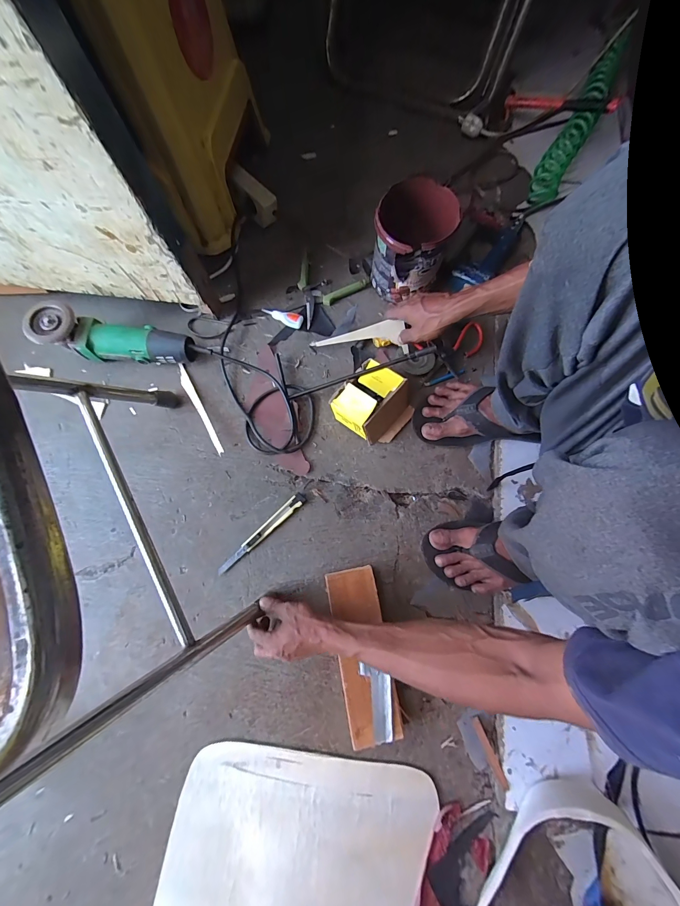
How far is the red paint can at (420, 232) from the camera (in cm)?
64.1
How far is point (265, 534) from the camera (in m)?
0.57
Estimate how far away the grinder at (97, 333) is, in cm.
61.9
